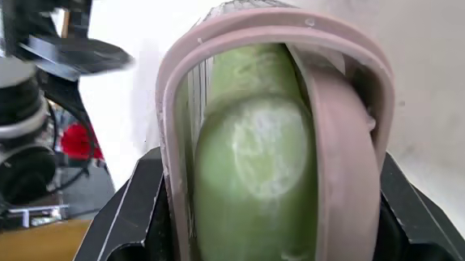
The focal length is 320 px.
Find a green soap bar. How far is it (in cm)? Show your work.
Location: (254, 199)
Endpoints: (194, 179), (316, 179)
Size in the image = 316 - 194 = 122 px
Physical size: about 2.2 cm
Depth = focal length * physical size / size in the image = 320 * 2.2 / 122 = 5.8 cm
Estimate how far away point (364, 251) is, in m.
0.055
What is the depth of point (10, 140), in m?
0.264
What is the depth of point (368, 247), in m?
0.056
